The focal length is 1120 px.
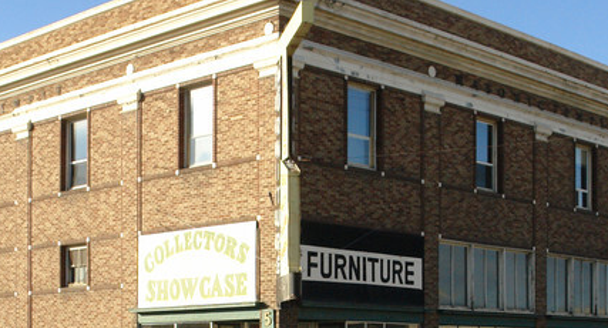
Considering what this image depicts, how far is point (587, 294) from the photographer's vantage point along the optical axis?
122 ft

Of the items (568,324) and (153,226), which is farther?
(568,324)

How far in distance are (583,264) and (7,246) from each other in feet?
61.2

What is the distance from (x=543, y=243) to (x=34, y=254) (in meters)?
15.6

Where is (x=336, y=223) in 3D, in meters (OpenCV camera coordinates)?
(0.79, 1.43, 27.13)

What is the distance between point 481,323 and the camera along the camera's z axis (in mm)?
31982

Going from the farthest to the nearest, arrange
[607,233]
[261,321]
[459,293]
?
1. [607,233]
2. [459,293]
3. [261,321]

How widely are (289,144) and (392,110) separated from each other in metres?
4.35

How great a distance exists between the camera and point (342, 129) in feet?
90.9

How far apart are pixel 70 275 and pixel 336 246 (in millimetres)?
9143

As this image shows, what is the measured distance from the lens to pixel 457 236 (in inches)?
1234

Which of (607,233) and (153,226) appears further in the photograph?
(607,233)

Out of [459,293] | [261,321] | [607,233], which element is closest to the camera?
[261,321]

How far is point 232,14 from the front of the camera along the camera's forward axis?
27275 millimetres

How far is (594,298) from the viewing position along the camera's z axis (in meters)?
37.5

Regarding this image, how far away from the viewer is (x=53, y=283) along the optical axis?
3218 centimetres

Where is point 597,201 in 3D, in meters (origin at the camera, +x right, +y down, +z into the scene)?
(9.87, 1.28, 38.06)

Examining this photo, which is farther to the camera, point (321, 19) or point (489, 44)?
point (489, 44)

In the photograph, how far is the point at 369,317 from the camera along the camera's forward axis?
2801 centimetres

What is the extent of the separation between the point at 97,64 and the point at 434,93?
30.8 ft

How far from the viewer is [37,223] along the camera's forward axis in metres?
33.0

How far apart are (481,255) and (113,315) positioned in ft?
35.2

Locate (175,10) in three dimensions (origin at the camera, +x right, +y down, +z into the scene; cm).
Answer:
(-327, -390, 2847)
